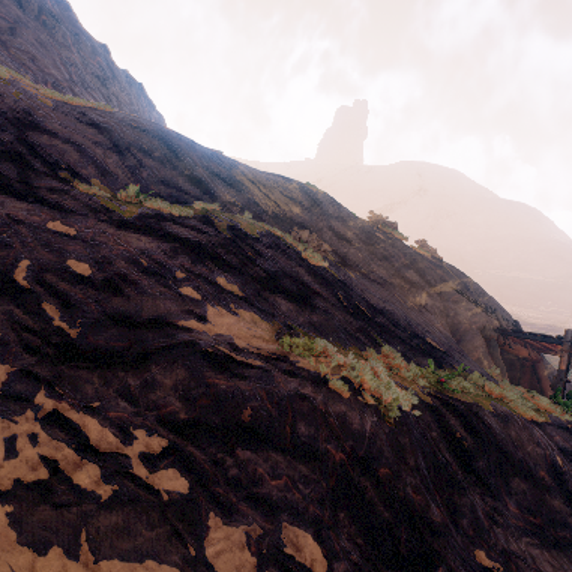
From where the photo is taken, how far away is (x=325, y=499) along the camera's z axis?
5.22 m

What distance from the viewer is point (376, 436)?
600 cm

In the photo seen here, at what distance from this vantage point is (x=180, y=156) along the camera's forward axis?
13.7 meters

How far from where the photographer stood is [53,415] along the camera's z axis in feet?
14.8

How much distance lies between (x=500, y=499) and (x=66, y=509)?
5.94 m

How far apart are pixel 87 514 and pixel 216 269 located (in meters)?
5.27

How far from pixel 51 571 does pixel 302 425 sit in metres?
2.90

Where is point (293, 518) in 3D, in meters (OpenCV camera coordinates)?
(0.02, 2.15, 4.85)

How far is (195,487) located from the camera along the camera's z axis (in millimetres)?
4620

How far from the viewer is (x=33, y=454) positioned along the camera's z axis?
4.02 m

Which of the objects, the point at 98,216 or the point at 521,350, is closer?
the point at 98,216

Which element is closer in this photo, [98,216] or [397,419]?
[397,419]

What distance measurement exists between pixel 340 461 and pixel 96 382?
278 cm

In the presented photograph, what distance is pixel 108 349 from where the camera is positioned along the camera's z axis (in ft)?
18.7

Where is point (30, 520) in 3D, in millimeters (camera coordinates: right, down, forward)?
(-1900, 1721, 3525)

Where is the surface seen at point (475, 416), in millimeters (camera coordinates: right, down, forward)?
(2783, 1919, 8102)

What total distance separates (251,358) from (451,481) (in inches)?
117

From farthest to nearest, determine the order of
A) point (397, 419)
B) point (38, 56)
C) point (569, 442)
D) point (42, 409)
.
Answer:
point (38, 56)
point (569, 442)
point (397, 419)
point (42, 409)

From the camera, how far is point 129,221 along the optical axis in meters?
8.64

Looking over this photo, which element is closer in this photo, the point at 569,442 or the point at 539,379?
the point at 569,442

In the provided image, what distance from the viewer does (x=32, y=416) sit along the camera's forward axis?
4.39 m

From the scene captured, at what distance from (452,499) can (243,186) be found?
1053cm

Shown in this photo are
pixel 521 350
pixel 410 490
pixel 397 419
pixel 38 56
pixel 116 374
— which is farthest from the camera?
pixel 38 56
